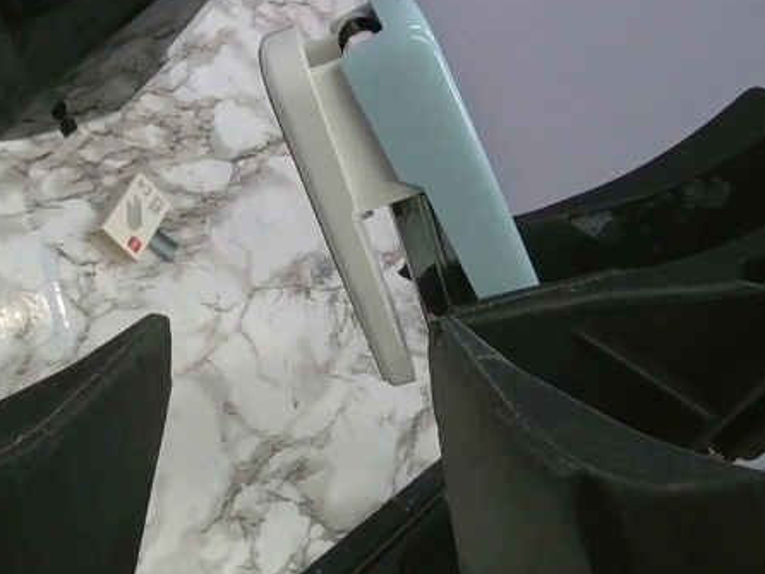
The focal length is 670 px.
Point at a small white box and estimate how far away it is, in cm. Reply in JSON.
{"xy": [136, 209], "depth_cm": 41.9}
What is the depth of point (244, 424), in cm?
46.0
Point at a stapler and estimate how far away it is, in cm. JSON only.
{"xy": [371, 115], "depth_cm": 14.4}
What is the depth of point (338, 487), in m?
0.52
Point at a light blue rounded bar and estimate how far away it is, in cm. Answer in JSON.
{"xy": [398, 74], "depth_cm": 14.0}
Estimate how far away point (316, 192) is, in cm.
15.5
